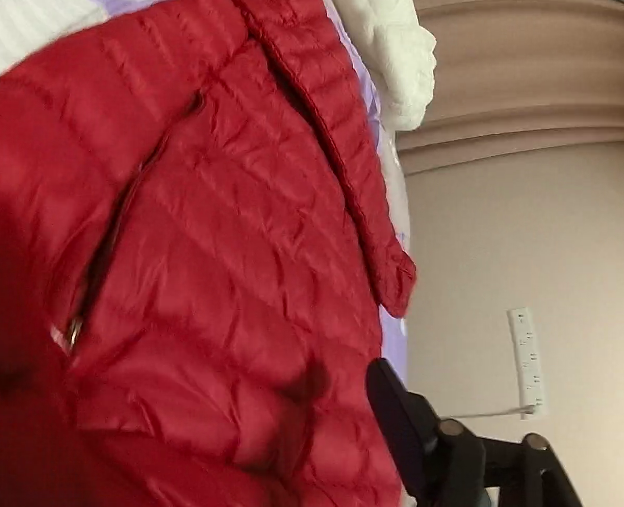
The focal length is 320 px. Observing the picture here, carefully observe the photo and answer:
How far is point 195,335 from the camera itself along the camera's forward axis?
96 millimetres

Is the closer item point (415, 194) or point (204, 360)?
point (204, 360)

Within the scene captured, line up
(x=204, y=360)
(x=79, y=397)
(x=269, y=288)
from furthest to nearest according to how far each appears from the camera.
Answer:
(x=269, y=288)
(x=204, y=360)
(x=79, y=397)

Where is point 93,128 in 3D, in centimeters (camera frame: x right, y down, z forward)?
(-6.7, -4.2, 7.9)

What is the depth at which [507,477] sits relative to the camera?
6.9 centimetres

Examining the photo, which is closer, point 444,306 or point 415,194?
point 444,306

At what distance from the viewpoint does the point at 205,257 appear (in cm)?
10.9

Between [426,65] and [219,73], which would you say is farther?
[426,65]

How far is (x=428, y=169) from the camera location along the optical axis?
155.9cm

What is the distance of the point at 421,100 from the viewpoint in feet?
2.046

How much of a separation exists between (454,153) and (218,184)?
160.7 cm

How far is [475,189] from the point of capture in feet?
4.600

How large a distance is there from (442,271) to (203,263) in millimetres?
1248

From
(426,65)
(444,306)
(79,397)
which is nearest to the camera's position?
(79,397)

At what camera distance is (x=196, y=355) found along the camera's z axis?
93 millimetres

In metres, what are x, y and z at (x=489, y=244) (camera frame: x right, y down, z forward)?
(0.746, -0.050, 1.195)

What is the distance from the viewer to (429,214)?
1423 mm

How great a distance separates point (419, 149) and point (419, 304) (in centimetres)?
77.6

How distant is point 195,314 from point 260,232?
58 mm

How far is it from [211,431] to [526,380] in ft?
3.655

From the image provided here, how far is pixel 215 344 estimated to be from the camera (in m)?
0.102

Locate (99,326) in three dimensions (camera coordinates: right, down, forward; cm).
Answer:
(-5.3, 1.8, 6.6)

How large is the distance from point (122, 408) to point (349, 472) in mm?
113
